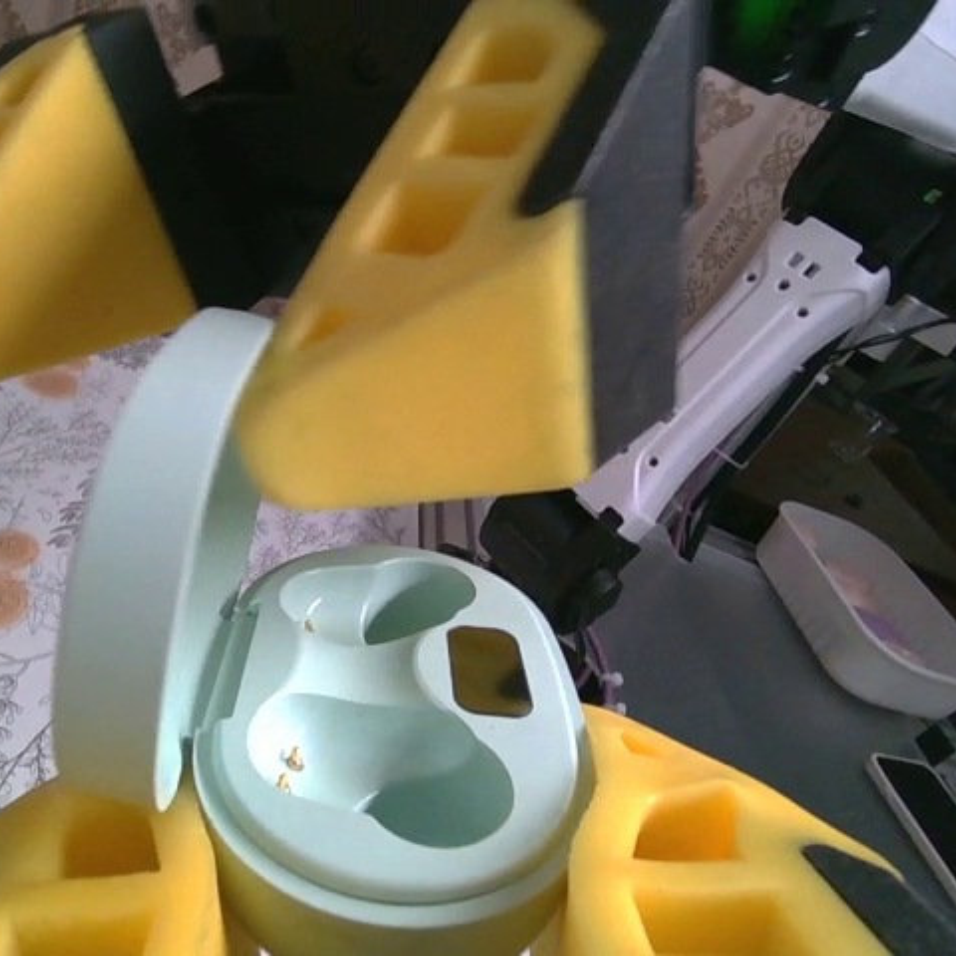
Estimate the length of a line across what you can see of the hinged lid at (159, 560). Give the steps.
Actual size ~ 4.7 cm
Opposite edges: (93, 787), (232, 313)
Apparent size = sqrt((232 - 93)**2 + (787 - 313)**2) = 494 px
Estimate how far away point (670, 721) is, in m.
0.580
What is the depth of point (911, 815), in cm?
60.7
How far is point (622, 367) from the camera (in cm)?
9.0
